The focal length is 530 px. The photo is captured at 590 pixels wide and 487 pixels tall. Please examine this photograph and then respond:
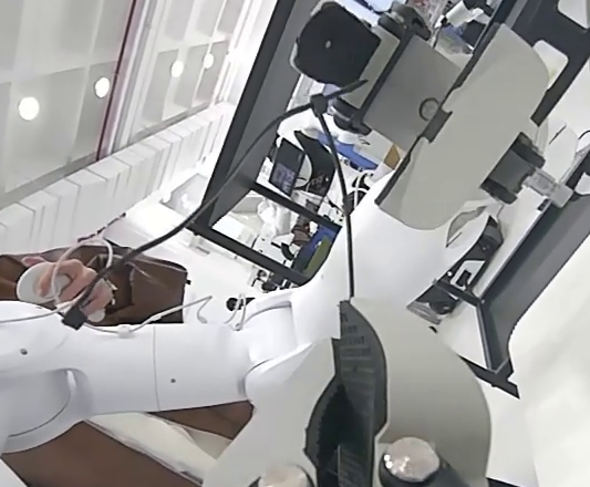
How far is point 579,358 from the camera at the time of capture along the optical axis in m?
0.449

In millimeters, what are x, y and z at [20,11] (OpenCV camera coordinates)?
(-1805, -1494, 3821)

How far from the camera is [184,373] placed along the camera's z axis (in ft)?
1.710

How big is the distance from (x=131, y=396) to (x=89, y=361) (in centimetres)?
5.1

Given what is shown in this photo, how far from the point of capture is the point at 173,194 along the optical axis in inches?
224.10

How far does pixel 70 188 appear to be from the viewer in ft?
14.947

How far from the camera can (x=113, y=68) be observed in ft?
16.598

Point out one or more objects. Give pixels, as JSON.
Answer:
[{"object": "zip tie", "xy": [350, 254]}]

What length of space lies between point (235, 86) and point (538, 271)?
5395mm

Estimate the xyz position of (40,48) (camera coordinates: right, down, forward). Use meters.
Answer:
(-1.827, -1.365, 4.148)

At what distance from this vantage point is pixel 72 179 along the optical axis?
4.726 meters

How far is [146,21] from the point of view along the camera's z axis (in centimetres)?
495.6

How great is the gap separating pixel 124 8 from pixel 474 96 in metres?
5.259

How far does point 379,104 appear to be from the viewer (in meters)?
0.231
